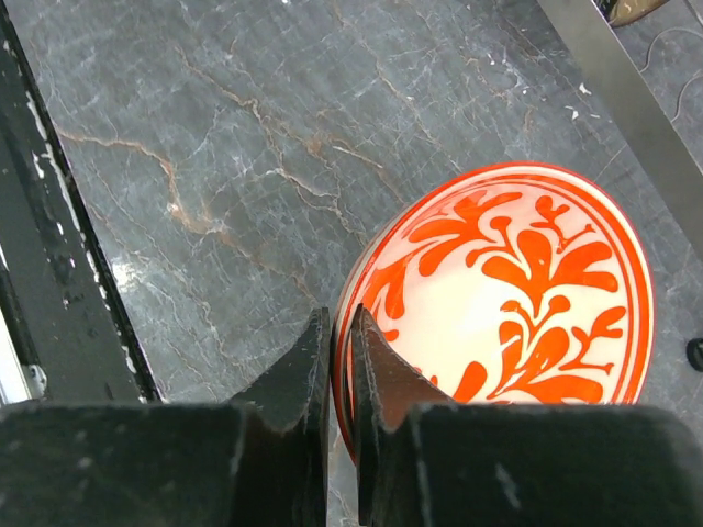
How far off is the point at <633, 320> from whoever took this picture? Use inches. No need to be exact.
roughly 6 inches
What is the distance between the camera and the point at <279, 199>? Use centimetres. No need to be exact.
roughly 28 centimetres
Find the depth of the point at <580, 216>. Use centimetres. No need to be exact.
roughly 16 centimetres
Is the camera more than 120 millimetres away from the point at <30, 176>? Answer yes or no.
yes
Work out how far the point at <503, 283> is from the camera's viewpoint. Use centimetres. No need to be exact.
roughly 19 centimetres
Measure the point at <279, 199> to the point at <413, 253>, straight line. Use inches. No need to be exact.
roughly 5 inches
